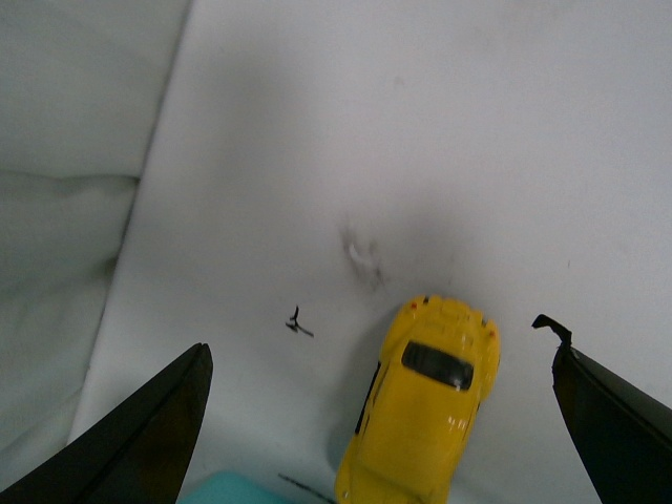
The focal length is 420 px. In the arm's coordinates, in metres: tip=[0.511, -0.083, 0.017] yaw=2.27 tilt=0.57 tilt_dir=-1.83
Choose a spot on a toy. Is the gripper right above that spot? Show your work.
Toy: pixel (422, 401)
Spot straight below the gripper: (417, 300)
Error right in the image ≈ 0.006 m
Error up in the image ≈ -0.033 m
Image right, in the arm's axes = (cos(yaw), sin(yaw)) = (cos(2.27), sin(2.27)) = (-0.644, 0.765)
Image up, in the arm's axes = (-sin(yaw), cos(yaw)) = (-0.765, -0.644)
Move = error right × image right + error up × image up = 0.006 × (-0.644, 0.765) + (-0.033) × (-0.765, -0.644) = (0.021, 0.026) m
Goal = tip + move = (0.511, -0.083) + (0.021, 0.026) = (0.532, -0.057) m
Distance to move = √(0.021² + 0.026²) = 0.033 m
Lined up (within 0.02 m)? 0.033 ≥ 0.02, so no
